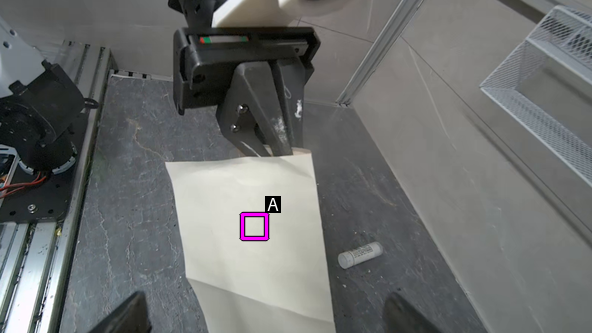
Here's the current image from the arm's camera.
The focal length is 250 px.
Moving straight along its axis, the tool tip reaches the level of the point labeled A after 0.05m.
